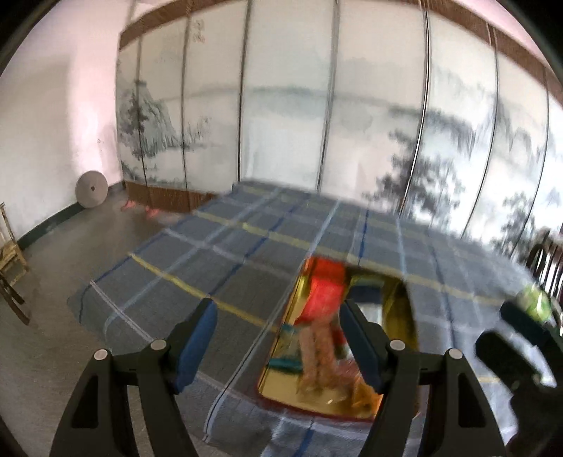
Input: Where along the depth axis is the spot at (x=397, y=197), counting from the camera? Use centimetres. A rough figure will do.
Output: 102 cm.
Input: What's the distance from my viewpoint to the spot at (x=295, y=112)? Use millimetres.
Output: 1004 mm.
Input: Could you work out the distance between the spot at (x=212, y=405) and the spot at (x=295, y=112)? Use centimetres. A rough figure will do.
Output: 122 cm.
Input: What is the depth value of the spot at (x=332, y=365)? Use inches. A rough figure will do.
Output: 8 in.
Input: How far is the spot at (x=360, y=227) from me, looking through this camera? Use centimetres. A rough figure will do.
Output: 55 cm.
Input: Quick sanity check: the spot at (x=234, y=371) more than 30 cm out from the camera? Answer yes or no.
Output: No.
